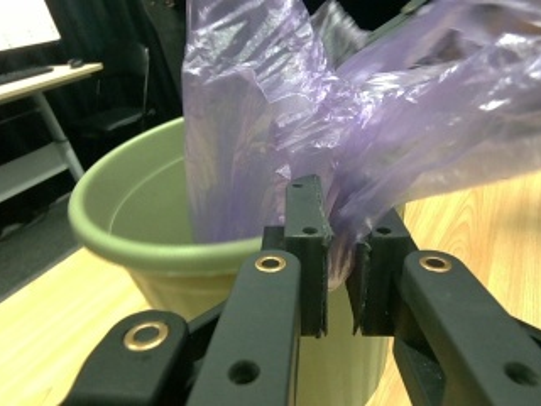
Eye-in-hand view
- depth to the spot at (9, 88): 1.5 metres
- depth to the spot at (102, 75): 2.1 metres
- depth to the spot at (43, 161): 2.0 metres
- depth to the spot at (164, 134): 0.3 metres
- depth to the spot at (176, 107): 2.4 metres
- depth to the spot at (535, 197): 0.4 metres
